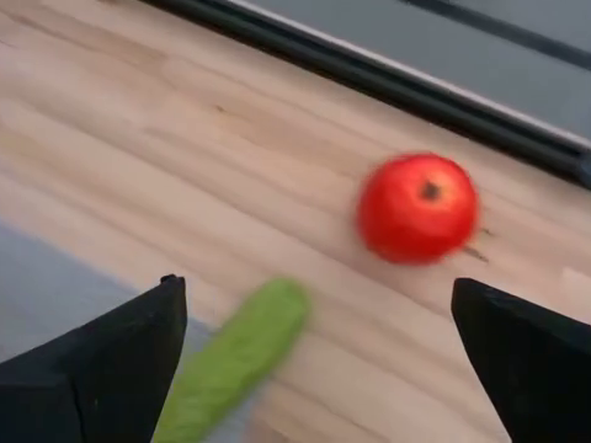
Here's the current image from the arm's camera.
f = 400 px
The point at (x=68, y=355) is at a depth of 2.5 inches.
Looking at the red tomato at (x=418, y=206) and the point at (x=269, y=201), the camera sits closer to the red tomato at (x=418, y=206).
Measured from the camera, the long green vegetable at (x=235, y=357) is 8.8 inches away.
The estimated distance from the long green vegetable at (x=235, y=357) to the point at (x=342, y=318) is 3.1 inches.
